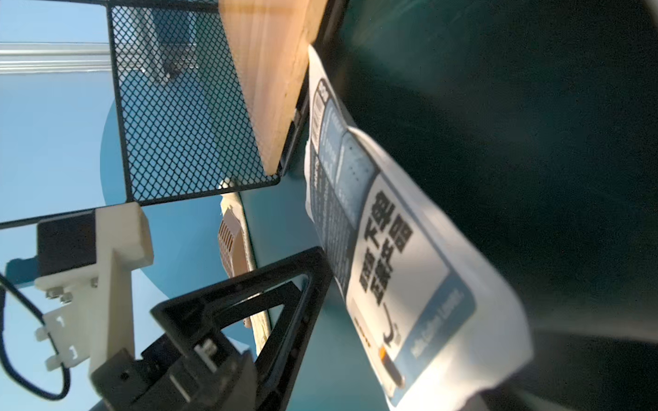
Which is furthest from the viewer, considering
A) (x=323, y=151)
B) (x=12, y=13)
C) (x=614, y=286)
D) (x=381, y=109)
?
(x=12, y=13)

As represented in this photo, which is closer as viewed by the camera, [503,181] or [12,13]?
[503,181]

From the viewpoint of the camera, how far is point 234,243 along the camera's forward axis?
46.0cm

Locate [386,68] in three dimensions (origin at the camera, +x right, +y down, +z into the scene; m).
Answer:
(0.019, -0.042, 0.102)

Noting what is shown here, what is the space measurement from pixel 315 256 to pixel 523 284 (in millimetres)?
101

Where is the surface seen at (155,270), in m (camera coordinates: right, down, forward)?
(-0.315, 0.109, 0.589)

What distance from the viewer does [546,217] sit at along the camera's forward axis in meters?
0.07

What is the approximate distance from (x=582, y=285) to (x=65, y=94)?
0.78 meters

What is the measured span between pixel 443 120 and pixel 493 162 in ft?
0.06

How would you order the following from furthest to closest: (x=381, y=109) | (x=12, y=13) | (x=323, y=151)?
(x=12, y=13)
(x=323, y=151)
(x=381, y=109)

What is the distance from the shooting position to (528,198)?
0.223ft

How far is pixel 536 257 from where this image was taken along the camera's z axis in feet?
0.23

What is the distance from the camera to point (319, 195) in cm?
14.8

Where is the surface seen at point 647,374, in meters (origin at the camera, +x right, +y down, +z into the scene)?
(0.058, 0.028, 0.054)

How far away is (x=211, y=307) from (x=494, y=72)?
0.12 metres

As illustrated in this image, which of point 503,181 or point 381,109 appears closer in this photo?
point 503,181

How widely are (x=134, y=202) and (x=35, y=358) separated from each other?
1.784ft

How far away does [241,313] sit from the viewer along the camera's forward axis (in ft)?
0.48

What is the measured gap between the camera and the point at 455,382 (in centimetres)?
8.3

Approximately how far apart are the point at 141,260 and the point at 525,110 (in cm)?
18.7

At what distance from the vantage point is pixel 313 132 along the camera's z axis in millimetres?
141

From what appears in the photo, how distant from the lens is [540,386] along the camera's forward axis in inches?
2.88

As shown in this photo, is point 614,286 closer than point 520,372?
Yes
